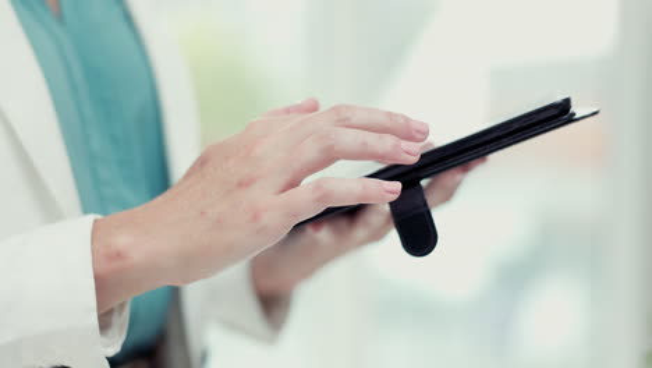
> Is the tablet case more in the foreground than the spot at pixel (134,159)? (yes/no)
Yes.
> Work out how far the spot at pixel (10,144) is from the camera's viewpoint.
Its depth is about 0.75 m.
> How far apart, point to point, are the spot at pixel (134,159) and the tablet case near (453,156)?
roughly 0.31 m
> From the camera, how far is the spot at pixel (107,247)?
It's about 0.65 m away.
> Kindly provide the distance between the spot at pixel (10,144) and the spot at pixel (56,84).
0.07 m
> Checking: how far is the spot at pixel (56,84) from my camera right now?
The depth is 0.80 m.
